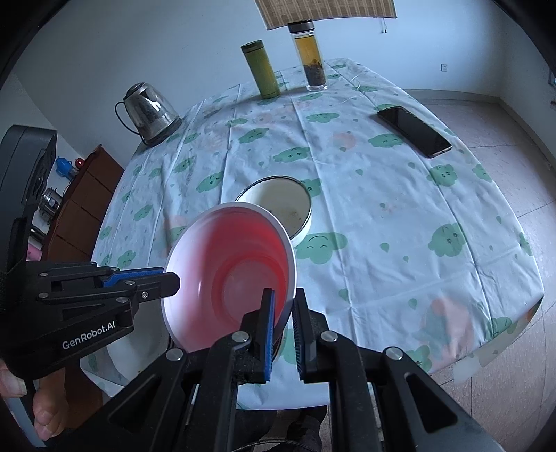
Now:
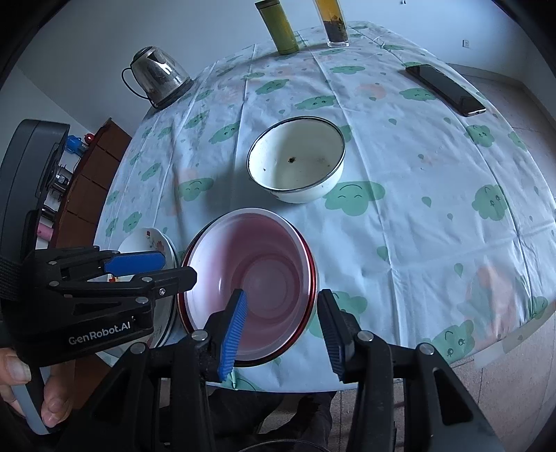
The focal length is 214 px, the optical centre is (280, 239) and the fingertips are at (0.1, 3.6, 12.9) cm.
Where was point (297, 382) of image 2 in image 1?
[276, 400]
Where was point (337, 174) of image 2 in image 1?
[306, 226]
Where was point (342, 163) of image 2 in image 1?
[310, 217]
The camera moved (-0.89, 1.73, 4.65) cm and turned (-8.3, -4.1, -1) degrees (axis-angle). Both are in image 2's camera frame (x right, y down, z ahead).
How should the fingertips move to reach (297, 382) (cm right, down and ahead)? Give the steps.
In image 1: (276, 400)
Lens distortion: too large to triangulate
Depth ≈ 16.9 cm
Right of the camera ≈ 1.6 cm
Down from the camera ≈ 13.5 cm
From the fingertips = (right, down, depth) - fingertips = (1.6, 13.5, 16.9) - (0.1, 3.6, 12.9) = (1.5, 9.9, 4.0) cm
If I closed now, would that point be between the fingertips? no
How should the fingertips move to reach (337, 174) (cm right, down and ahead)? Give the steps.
In image 1: (306, 226)
Lens distortion: too large to triangulate
Depth ≈ 18.9 cm
Right of the camera ≈ 5.3 cm
Down from the camera ≈ -6.1 cm
From the fingertips = (right, down, depth) - fingertips = (5.3, -6.1, 18.9) - (0.1, 3.6, 12.9) = (5.2, -9.7, 6.0) cm
If I closed now, would that point be between the fingertips? no
